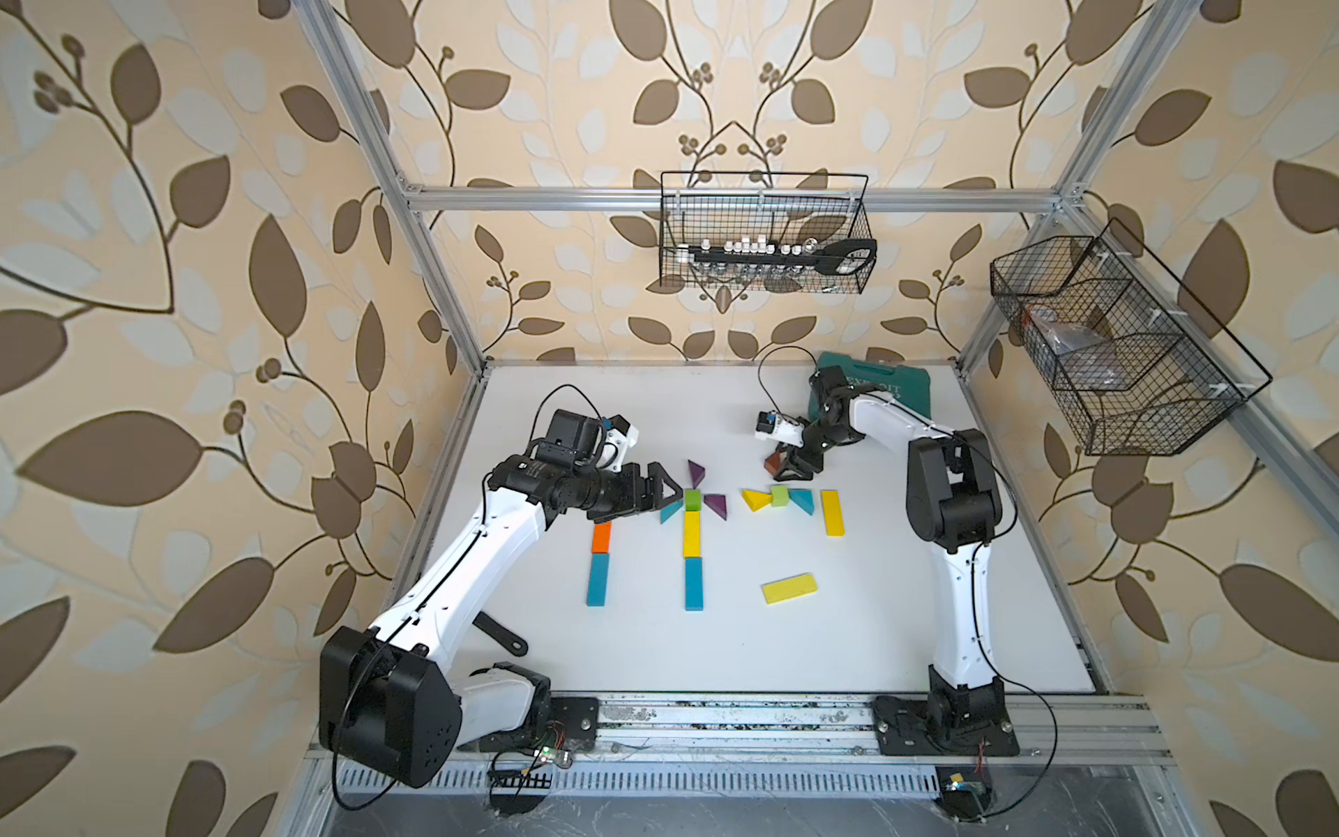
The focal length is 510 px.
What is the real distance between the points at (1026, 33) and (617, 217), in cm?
69.8
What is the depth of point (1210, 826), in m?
0.678
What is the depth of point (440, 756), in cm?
43.4
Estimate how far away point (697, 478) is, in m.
1.014
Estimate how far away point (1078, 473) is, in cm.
92.2
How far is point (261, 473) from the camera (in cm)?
65.6
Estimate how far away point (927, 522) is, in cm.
62.0
